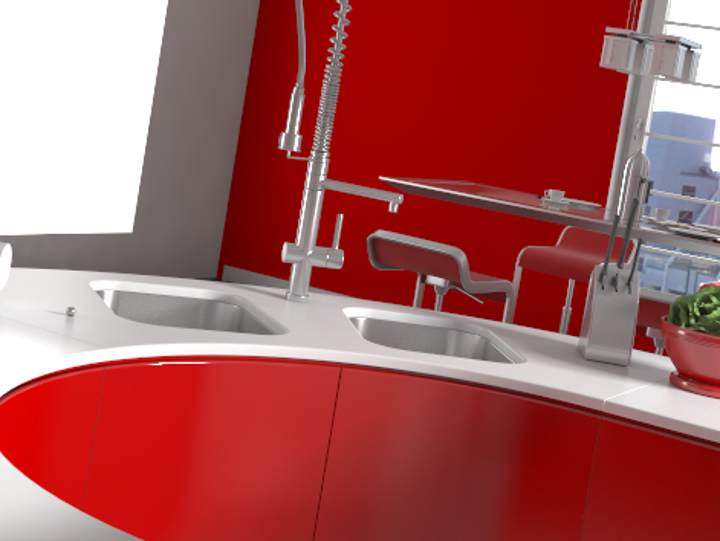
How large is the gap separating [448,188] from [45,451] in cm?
355

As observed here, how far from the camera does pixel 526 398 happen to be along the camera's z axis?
2.37 meters

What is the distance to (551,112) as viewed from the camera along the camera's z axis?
755cm

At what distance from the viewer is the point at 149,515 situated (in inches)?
88.1

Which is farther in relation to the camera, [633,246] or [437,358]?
[633,246]

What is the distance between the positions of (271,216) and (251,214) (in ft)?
0.50

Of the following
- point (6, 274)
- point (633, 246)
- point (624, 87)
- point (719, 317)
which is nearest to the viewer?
point (6, 274)

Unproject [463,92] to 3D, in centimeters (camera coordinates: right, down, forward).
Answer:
(60, -103, 781)

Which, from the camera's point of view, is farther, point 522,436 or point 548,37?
point 548,37

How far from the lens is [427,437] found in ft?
7.87

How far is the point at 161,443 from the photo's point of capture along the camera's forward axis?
222cm

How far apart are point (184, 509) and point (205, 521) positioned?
0.17 ft

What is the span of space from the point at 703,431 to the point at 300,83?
102cm

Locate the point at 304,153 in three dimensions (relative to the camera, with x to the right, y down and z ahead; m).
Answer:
(-0.34, -0.73, 8.38)

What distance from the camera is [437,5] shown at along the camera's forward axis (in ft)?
25.9

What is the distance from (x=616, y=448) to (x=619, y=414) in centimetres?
6

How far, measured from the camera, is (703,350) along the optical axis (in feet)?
8.06

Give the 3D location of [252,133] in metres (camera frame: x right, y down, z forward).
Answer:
(-0.68, -0.87, 8.56)

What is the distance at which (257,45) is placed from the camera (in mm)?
8521

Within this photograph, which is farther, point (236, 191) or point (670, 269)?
point (236, 191)

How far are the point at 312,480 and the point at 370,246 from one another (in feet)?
8.15

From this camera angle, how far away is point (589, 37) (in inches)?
292

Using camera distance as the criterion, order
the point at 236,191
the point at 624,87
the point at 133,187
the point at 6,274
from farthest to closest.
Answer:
the point at 236,191 → the point at 133,187 → the point at 624,87 → the point at 6,274
